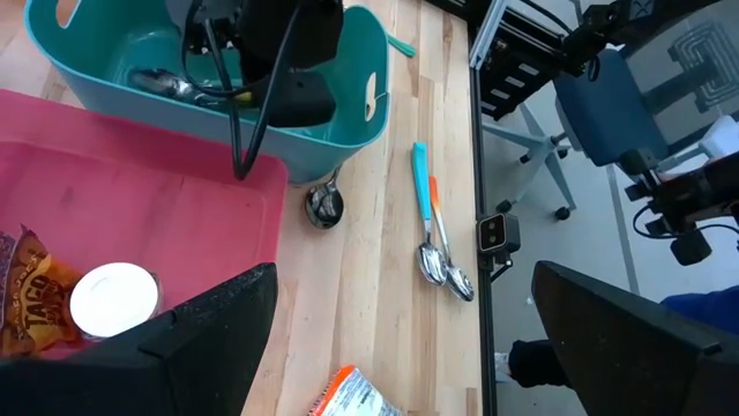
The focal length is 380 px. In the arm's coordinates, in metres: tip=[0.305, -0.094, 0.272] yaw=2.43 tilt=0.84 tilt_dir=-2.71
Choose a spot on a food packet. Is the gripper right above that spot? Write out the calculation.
Food packet: pixel (37, 279)
Where the gripper would land: (256, 338)
Offset right in the picture ≈ -0.144 m
Offset up in the picture ≈ 0.023 m
Picture right, in the arm's axes = (cos(yaw), sin(yaw)) = (cos(2.43), sin(2.43)) = (-0.757, 0.653)
Picture up, in the arm's axes = (-sin(yaw), cos(yaw)) = (-0.653, -0.757)
Move = offset right · picture right + offset up · picture up = -0.144 · (-0.757, 0.653) + 0.023 · (-0.653, -0.757) = (0.094, -0.111) m
Goal = tip + move = (0.305, -0.094) + (0.094, -0.111) = (0.399, -0.205) m
Length of the move = √(0.094² + (-0.111)²) = 0.145 m
Lined up (within 0.02 m)? 0.145 ≥ 0.02, so no
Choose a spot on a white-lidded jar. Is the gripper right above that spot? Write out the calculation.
White-lidded jar: pixel (113, 302)
Where the gripper would land: (256, 338)
Offset right in the picture ≈ -0.100 m
Offset up in the picture ≈ 0.010 m
Picture right, in the arm's axes = (cos(yaw), sin(yaw)) = (cos(2.43), sin(2.43)) = (-0.757, 0.653)
Picture up, in the arm's axes = (-sin(yaw), cos(yaw)) = (-0.653, -0.757)
Move = offset right · picture right + offset up · picture up = -0.100 · (-0.757, 0.653) + 0.010 · (-0.653, -0.757) = (0.069, -0.073) m
Goal = tip + move = (0.305, -0.094) + (0.069, -0.073) = (0.374, -0.167) m
Length of the move = √(0.069² + (-0.073)²) = 0.100 m
Lined up (within 0.02 m)? 0.100 ≥ 0.02, so no
